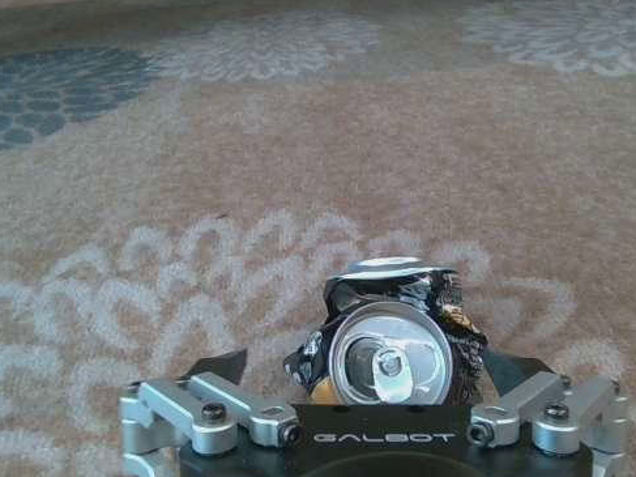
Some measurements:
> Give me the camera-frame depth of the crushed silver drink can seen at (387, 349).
I'd say 8.2 inches.
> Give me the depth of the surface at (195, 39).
I'd say 30.4 inches.
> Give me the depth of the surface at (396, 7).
I'd say 32.8 inches.
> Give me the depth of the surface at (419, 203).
I'd say 14.2 inches.
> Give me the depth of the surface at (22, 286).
I'd say 12.8 inches.
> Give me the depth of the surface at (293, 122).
I'd say 19.4 inches.
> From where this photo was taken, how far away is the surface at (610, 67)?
21.2 inches from the camera.
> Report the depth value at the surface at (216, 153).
I'd say 17.9 inches.
